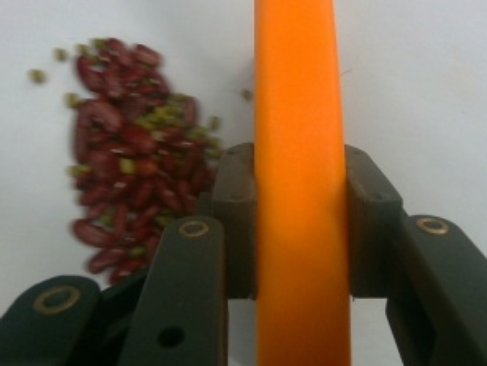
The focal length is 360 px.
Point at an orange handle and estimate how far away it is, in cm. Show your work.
Pixel: (302, 301)
Edge pixels: (256, 178), (345, 176)
Span in the image = √((345 - 256)² + (178 - 176)²) = 89 px
Actual span ≈ 2.0 cm
Depth = focal length · actual span / span in the image = 360 · 2.0 / 89 = 8.1 cm
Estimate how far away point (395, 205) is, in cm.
7.4
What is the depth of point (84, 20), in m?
0.153
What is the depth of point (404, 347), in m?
0.071
